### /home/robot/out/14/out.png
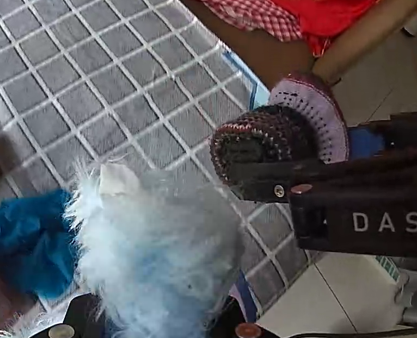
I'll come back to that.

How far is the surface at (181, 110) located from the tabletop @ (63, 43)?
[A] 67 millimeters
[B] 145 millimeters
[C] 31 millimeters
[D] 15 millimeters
[B]
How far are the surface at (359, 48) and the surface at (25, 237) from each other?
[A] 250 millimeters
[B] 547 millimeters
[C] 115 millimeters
[B]
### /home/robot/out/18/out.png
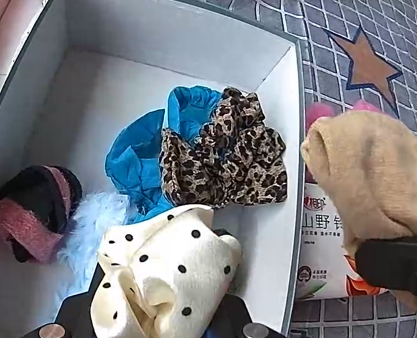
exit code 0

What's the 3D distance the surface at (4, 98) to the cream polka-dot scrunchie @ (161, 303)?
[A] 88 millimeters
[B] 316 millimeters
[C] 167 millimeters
[C]
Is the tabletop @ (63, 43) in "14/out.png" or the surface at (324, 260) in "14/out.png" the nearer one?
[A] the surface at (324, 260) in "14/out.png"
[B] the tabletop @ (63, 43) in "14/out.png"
[B]
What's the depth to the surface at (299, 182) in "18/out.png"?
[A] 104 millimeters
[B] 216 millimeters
[B]
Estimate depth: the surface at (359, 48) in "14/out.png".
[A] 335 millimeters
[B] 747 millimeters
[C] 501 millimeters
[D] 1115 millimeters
[C]
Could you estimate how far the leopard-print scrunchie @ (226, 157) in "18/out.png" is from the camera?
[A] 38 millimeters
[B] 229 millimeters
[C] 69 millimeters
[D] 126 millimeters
[B]
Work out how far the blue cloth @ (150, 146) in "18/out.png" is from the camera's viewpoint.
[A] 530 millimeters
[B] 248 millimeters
[B]
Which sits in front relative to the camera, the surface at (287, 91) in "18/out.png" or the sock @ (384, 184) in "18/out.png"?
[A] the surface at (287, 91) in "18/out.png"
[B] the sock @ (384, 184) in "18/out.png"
[B]
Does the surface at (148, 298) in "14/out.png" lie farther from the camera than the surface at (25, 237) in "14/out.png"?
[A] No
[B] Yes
[A]
